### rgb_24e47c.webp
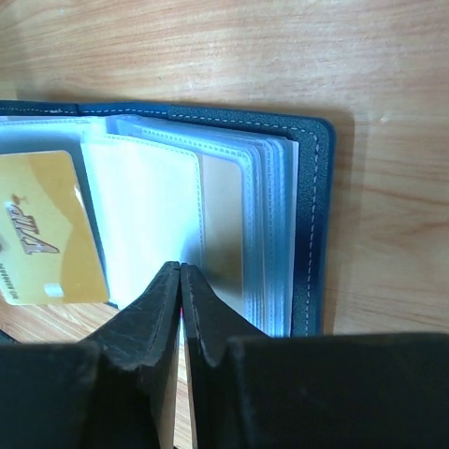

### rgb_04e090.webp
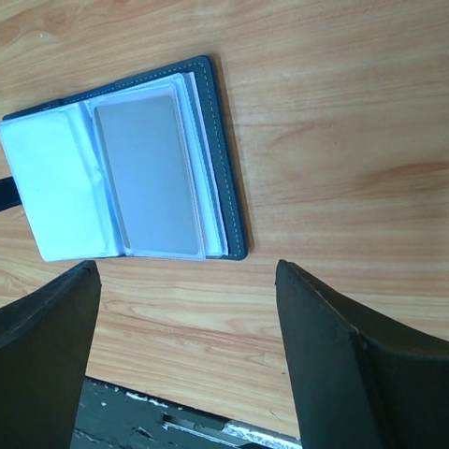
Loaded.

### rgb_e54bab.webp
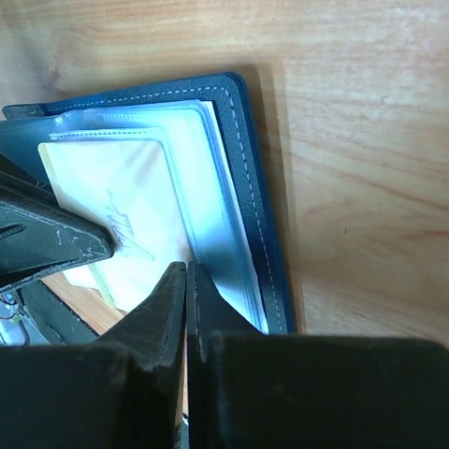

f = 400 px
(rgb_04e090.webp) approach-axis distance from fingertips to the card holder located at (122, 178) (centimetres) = 8.3
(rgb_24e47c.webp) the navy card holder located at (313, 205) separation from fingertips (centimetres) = 6.0
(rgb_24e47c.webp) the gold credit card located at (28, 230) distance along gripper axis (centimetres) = 2.7
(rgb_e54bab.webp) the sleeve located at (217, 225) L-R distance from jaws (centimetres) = 1.6 to the right
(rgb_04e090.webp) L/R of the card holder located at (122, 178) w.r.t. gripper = left
